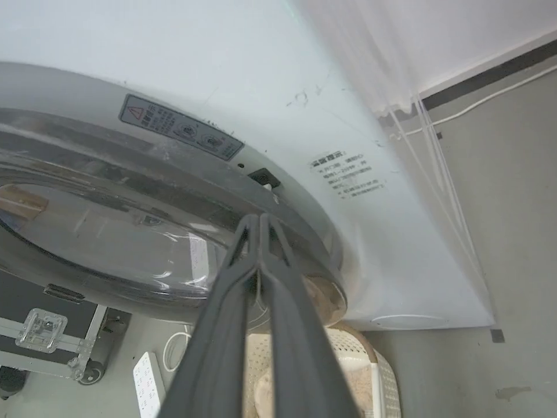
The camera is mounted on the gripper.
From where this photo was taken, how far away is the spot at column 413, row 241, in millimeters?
233 mm
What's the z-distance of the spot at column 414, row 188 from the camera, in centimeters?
18.3 cm
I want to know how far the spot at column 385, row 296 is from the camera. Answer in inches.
14.1 in
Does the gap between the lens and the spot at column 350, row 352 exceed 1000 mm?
nope
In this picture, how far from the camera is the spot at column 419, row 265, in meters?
0.269 m
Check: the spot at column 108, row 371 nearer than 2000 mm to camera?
yep
